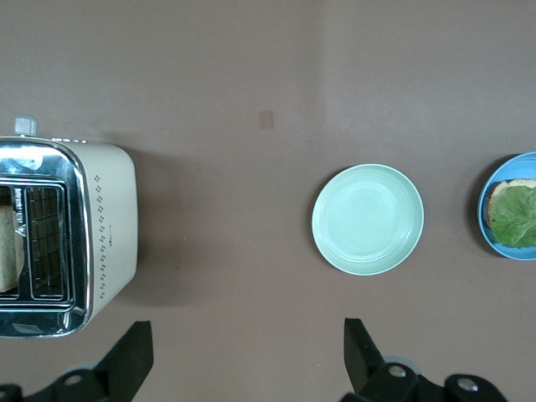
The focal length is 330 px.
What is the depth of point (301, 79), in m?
0.545
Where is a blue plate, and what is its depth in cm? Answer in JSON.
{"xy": [520, 167], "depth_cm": 57.9}
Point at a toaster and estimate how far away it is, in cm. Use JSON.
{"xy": [69, 203], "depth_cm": 37.8}
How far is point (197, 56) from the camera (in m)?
0.532
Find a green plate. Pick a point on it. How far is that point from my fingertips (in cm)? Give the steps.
Where the fingertips would meet: pixel (250, 327), depth ≈ 16.4 cm
Green plate: pixel (369, 211), depth ≈ 57.9 cm
Forward = object depth − fingertip depth = 57.9 − 16.4 = 41.5 cm
Right of the fingertips ≈ 18.7 cm
Down from the fingertips ≈ -5.0 cm
Straight-line distance = √(forward² + right² + down²) = √(41.5² + 18.7² + (-5.0)²) = 45.8 cm
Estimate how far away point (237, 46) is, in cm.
53.3
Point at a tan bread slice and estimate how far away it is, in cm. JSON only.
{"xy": [490, 205], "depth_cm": 57.7}
